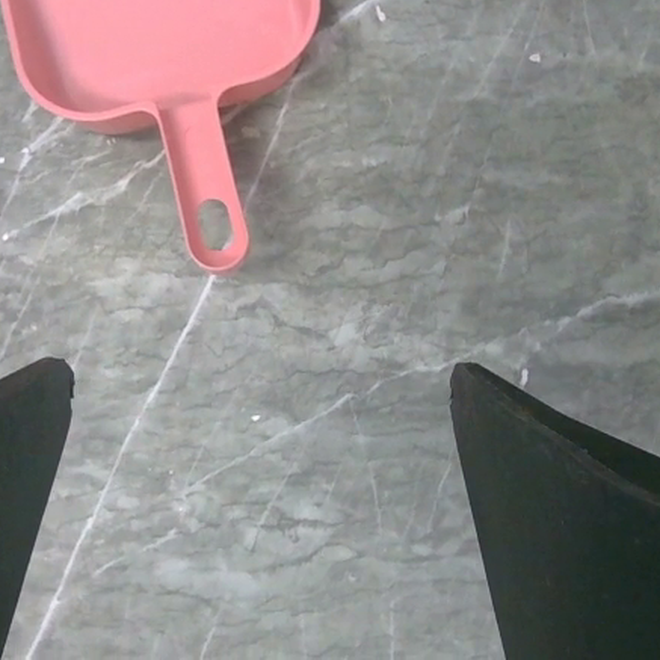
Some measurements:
How big is the sideways gap from the hand to the pink dustpan near (160, 21), and which way in millimetres? Reply in plain English.
Centering the tool tip on the pink dustpan near (160, 21) calls for a sideways translation of 54 millimetres to the left.

How far should I advance the hand so its fingertips are level with the pink dustpan near (160, 21) in millimetres? Reply in plain English.
The forward offset of the pink dustpan near (160, 21) from the gripper's fingertips along the approach axis is 220 millimetres.

